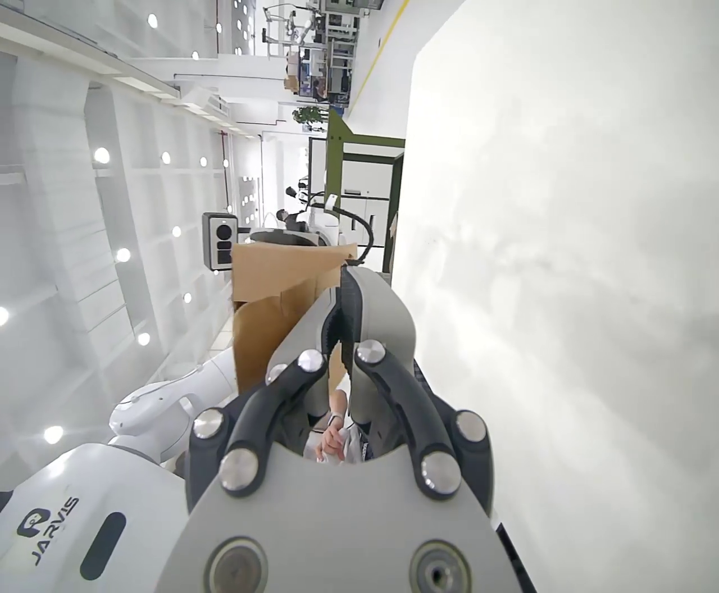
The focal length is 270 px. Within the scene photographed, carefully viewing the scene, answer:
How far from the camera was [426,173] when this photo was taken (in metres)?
0.498

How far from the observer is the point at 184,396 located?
0.499 m

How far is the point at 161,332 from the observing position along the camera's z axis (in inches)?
185.84

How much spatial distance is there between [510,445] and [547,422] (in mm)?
69

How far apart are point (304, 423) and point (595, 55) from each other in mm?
302

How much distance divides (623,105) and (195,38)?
735.3cm

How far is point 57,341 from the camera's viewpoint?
324.2 centimetres

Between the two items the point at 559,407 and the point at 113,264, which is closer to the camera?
the point at 559,407

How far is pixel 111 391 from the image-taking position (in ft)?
12.427

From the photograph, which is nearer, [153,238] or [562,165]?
[562,165]

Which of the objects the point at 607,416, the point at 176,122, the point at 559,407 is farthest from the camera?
the point at 176,122

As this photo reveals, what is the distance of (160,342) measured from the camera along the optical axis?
183.44 inches

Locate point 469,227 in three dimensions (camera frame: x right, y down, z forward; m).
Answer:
(0.157, -0.071, 0.354)

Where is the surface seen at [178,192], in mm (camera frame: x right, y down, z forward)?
(-3349, -1711, 5126)

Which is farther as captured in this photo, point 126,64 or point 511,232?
point 126,64

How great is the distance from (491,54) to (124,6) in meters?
6.086

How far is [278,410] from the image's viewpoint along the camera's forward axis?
0.072 metres

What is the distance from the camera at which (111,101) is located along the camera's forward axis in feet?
12.254

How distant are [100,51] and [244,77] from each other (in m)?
2.033

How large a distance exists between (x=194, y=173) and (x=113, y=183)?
1756mm

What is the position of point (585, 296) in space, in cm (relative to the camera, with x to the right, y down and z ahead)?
(17.8, 1.2, 19.2)

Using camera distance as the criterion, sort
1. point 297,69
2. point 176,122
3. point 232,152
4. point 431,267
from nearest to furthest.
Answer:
point 431,267
point 297,69
point 176,122
point 232,152

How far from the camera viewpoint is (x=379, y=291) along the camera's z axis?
10.4 centimetres
